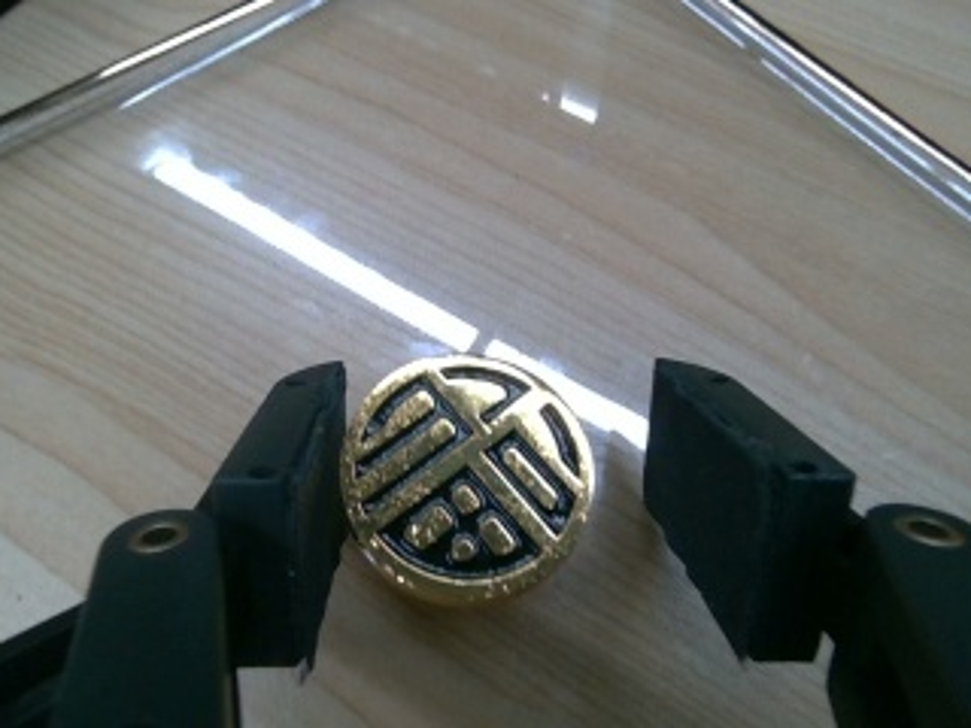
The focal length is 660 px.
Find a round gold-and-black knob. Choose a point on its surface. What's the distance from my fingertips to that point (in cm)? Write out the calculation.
Where the fingertips would meet: pixel (494, 402), depth ≈ 11.2 cm
Round gold-and-black knob: pixel (468, 471), depth ≈ 8.7 cm
Forward = object depth - fingertip depth = 8.7 - 11.2 = -2.5 cm
Right of the fingertips ≈ -0.5 cm
Down from the fingertips ≈ 0.8 cm
Total distance = √(forward² + right² + down²) = √((-2.5)² + (-0.5)² + 0.8²) = 2.7 cm
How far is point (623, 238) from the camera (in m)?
0.135
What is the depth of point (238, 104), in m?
0.151
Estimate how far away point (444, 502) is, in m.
0.086
